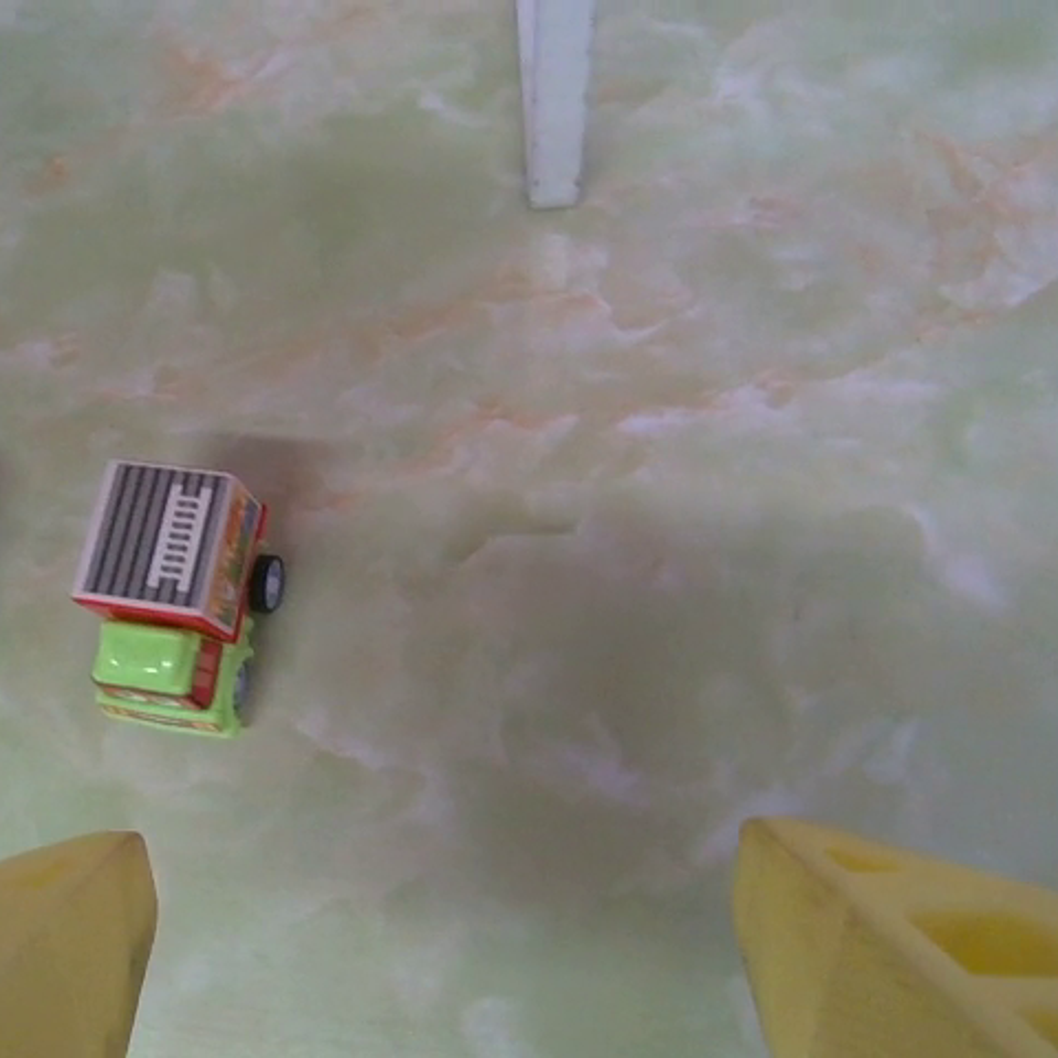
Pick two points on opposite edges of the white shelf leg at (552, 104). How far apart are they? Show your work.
True size ≈ 1.3 cm
Opposite edges: (523, 104), (585, 104)
Apparent size = 585 − 523 = 62 px
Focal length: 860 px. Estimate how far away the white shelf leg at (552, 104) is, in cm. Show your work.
Depth = focal length × true size ÷ apparent size = 860 × 1.3 ÷ 62 = 18.0 cm
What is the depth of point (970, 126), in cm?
21.7
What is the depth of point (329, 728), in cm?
18.4
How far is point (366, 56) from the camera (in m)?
0.24
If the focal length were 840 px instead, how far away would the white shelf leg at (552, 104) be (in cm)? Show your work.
Depth = focal length × true size ÷ apparent size = 840 × 1.3 ÷ 62 = 17.6 cm
